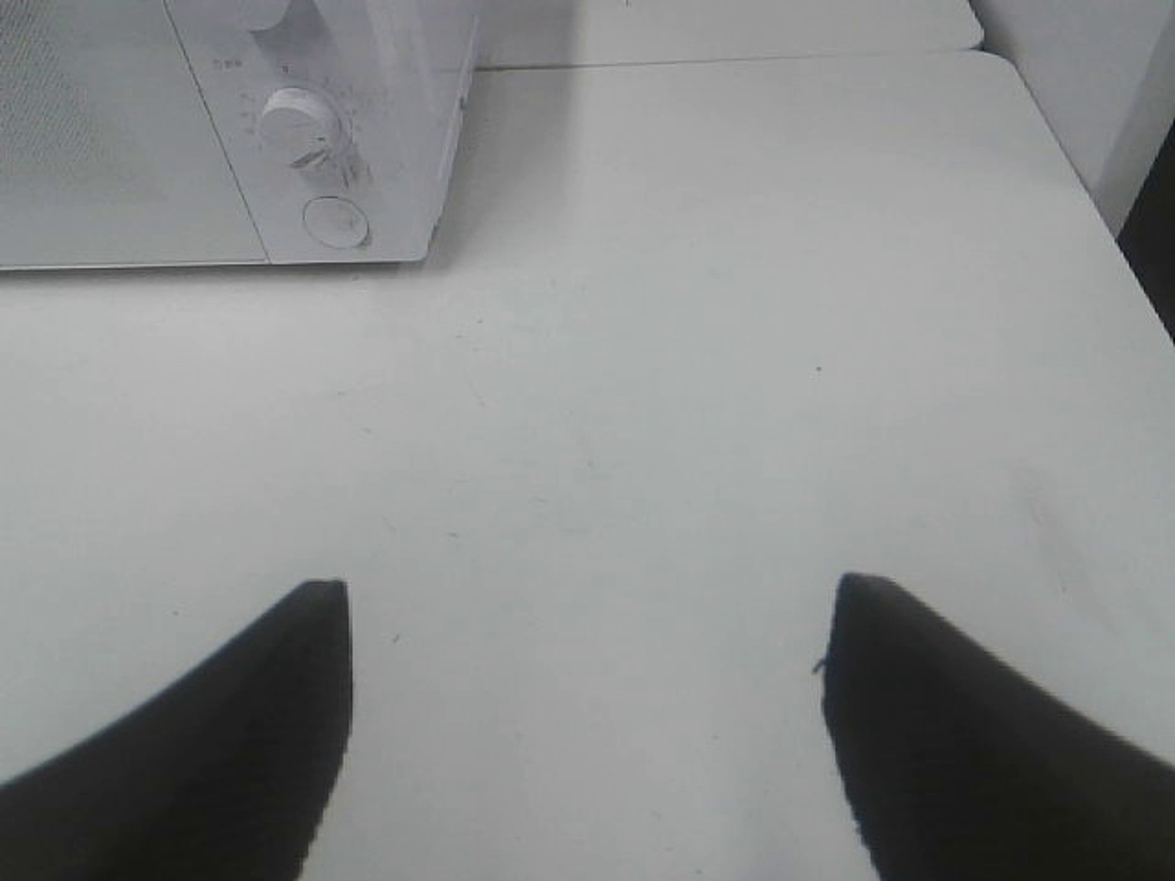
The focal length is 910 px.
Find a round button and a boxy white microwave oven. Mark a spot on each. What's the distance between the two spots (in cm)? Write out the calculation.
Round button: at (333, 219), depth ≈ 50.9 cm
Boxy white microwave oven: at (177, 129), depth ≈ 46.9 cm
Gap across the image ≈ 7.7 cm
Depth gap = 50.9 − 46.9 = 4.0 cm
Straight-line distance = √(gap across the image² + depth gap²) = √(7.7² + 4.0²) = 8.7 cm
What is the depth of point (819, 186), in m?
0.586
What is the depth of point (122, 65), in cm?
44.4
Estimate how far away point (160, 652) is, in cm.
39.2
